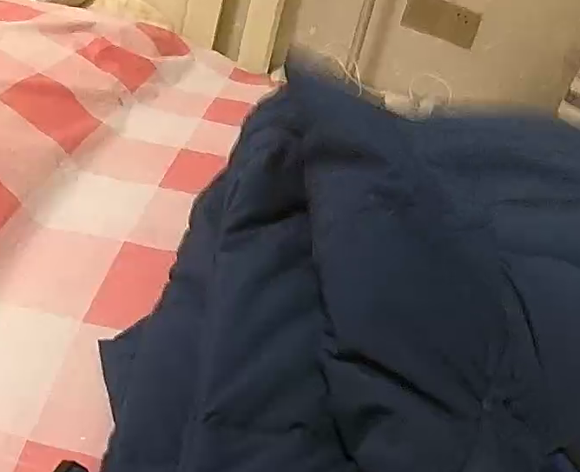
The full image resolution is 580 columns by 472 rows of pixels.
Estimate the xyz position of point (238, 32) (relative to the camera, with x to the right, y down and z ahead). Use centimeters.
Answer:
(-11.6, -45.5, 113.3)

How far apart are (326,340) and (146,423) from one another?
46 mm

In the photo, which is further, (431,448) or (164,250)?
(164,250)

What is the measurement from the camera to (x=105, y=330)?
19.4 cm

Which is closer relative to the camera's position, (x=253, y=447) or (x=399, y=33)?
(x=253, y=447)

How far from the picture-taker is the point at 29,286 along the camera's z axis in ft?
0.658

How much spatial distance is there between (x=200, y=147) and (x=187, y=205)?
0.247 ft

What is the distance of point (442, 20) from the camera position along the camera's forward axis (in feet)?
3.731

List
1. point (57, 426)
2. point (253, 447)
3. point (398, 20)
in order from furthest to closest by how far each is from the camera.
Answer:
point (398, 20) > point (57, 426) > point (253, 447)

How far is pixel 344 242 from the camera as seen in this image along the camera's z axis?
0.130m

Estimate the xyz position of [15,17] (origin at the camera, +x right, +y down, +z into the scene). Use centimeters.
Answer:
(-21.6, -18.0, 36.1)

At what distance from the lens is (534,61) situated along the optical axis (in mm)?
1172

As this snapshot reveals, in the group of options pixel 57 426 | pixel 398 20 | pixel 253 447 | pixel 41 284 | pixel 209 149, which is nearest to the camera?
pixel 253 447

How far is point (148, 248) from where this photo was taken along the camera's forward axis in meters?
0.244

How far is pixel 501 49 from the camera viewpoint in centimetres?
116.3

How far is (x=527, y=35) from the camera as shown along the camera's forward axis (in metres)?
1.139

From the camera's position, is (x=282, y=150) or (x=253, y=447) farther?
(x=282, y=150)

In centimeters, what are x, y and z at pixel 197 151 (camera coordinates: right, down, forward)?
(-5.9, -5.5, 33.9)

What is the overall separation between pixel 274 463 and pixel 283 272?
0.049m

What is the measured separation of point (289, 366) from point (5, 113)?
0.236 metres

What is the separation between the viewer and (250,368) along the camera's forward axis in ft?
0.381

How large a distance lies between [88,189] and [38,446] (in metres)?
0.157

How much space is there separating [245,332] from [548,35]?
1.300 m
